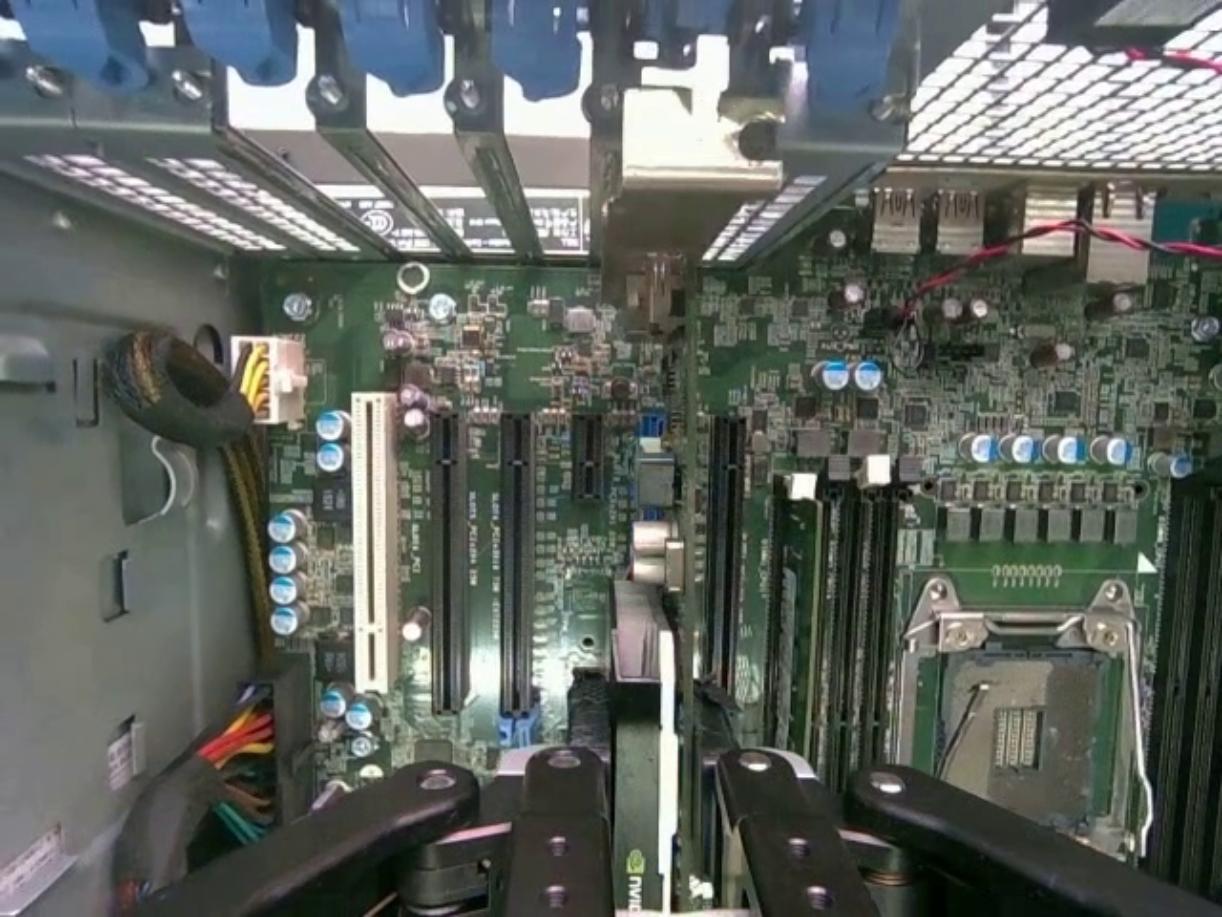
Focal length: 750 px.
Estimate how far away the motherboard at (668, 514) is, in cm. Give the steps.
True size ≈ 27.5 cm
Endpoints: (271, 479), (1165, 558)
Size in the image = √((1165 − 271)² + (558 − 479)²) = 897 px
Distance from the camera = focal length × true size / size in the image = 750 × 27.5 / 897 = 23.0 cm
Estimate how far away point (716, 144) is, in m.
0.112
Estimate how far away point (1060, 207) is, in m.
0.193
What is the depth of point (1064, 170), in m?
0.186
